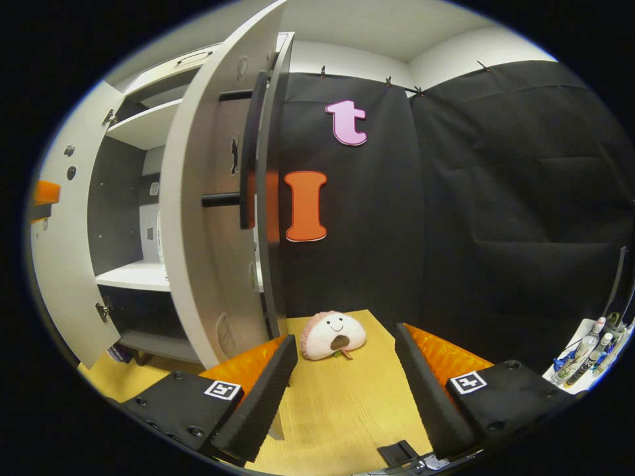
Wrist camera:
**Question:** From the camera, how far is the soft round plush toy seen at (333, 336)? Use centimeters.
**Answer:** Approximately 55.4 centimeters.

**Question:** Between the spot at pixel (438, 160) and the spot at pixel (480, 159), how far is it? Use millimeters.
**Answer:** Approximately 208 millimeters.

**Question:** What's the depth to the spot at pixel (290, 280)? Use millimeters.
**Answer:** Approximately 819 millimeters.

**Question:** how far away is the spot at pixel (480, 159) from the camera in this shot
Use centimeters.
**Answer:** Approximately 59.4 centimeters.

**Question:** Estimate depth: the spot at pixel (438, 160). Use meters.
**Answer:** Approximately 0.772 meters.

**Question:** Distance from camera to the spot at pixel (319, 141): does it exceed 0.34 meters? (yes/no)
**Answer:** Yes.

